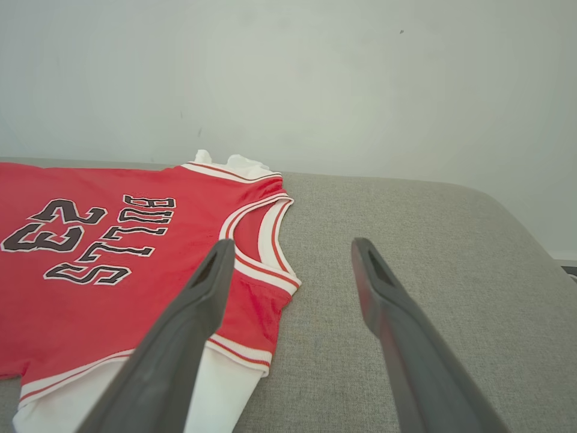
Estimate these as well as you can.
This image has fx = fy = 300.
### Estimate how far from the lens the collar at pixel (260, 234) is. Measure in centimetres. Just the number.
30.8

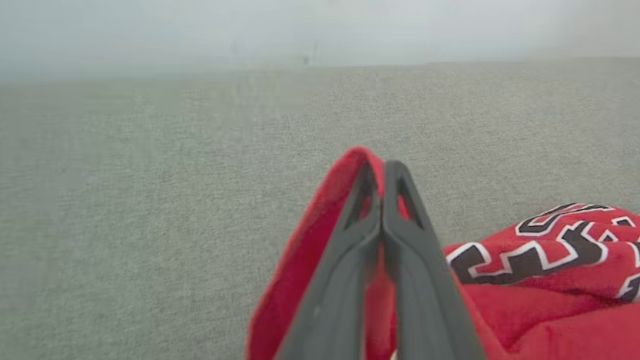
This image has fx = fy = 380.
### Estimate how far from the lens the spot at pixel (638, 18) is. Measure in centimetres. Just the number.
58.0

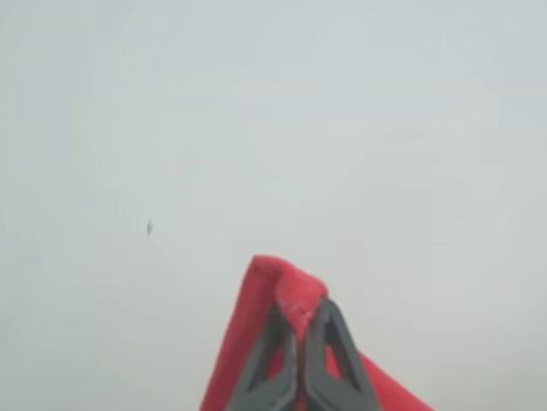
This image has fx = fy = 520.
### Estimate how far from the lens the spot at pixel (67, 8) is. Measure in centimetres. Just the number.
31.1

